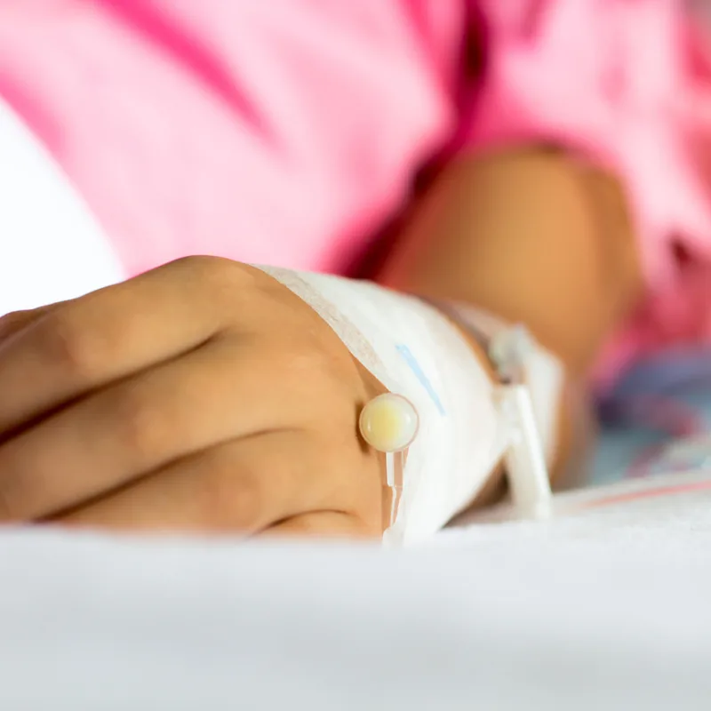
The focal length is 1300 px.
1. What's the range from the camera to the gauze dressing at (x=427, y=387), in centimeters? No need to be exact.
21 cm.
